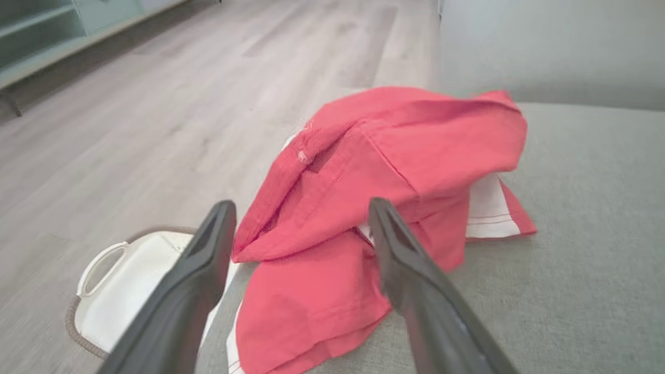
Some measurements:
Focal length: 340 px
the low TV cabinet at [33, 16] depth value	140.3 centimetres
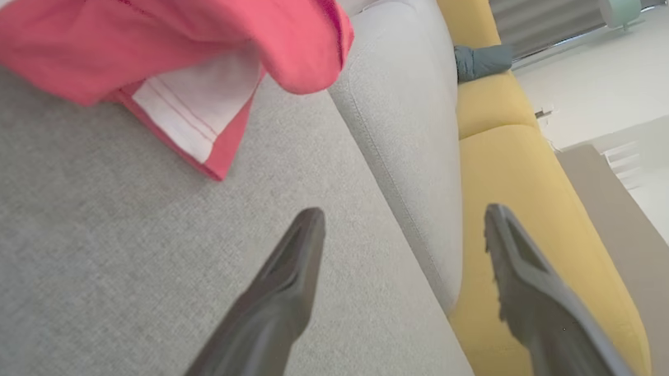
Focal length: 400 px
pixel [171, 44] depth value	16.9 centimetres
